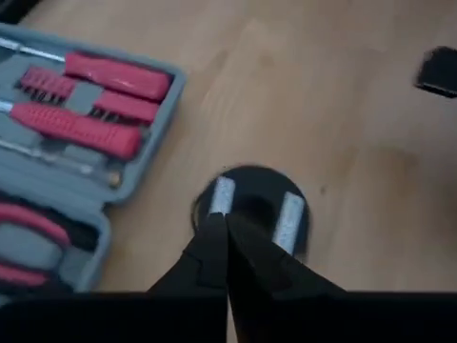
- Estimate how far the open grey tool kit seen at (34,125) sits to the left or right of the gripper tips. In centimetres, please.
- left: 13.2 centimeters
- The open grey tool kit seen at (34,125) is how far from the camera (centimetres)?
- 23.0 centimeters
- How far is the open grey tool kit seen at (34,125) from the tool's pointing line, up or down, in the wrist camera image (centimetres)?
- up: 1.1 centimeters
